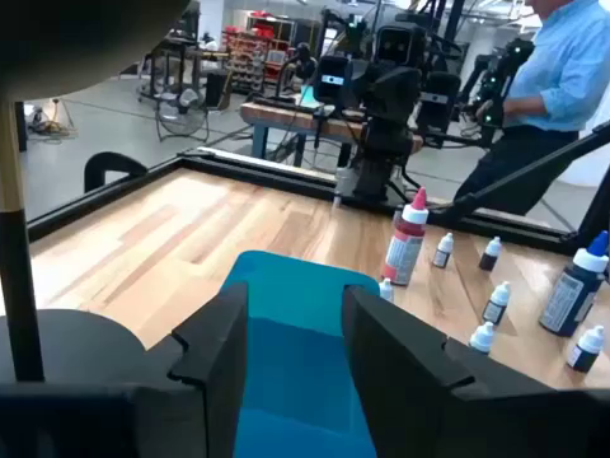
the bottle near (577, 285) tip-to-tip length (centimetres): 12.0
